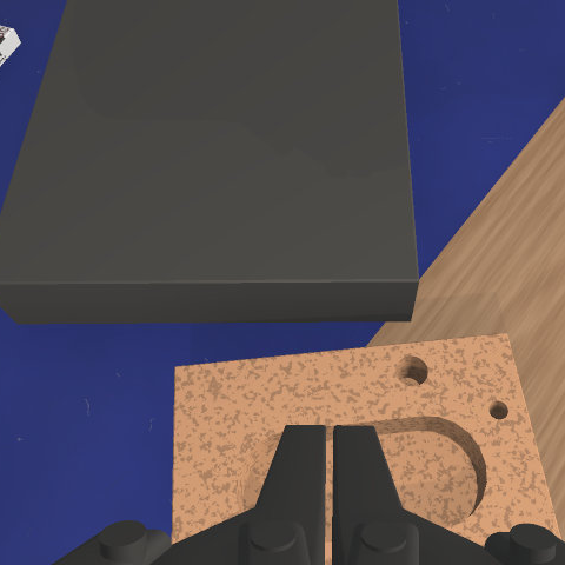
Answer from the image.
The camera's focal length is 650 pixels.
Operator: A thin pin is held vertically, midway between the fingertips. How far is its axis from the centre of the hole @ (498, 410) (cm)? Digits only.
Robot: 8.1
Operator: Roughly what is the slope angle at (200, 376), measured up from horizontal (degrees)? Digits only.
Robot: 0
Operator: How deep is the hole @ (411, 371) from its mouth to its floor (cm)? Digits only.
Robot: 2.2
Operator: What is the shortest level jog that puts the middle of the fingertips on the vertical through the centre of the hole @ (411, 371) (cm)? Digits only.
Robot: 7.6
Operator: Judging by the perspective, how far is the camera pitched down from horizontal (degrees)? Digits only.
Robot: 60
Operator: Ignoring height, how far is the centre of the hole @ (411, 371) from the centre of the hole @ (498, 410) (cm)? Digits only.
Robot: 3.5
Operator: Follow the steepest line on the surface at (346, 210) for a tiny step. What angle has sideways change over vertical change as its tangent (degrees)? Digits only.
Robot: 90
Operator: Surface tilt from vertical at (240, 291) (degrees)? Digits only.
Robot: 0
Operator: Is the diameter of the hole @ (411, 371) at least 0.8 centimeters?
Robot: yes
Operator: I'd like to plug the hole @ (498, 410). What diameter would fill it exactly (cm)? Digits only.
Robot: 0.7
